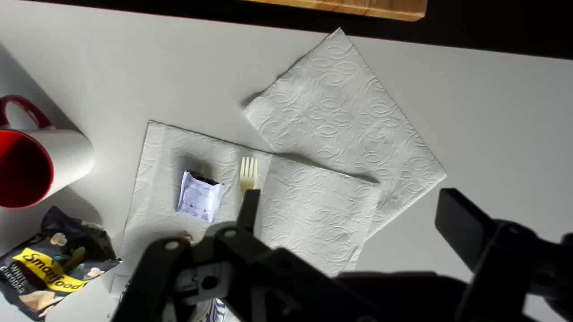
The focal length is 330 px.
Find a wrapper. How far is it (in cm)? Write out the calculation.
Location: (199, 197)
Edge pixels: (180, 190), (219, 203)
Span in pixels = sqrt((219 - 180)^2 + (203 - 190)^2) = 41 px
True span ≈ 5.8 cm
Depth = focal length * true span / span in pixels = 330 * 5.8 / 41 = 46.7 cm
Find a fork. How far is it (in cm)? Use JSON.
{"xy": [248, 171], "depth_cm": 48.4}
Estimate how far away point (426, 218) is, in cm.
52.2
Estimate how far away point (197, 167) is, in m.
0.48
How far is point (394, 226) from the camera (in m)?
0.52
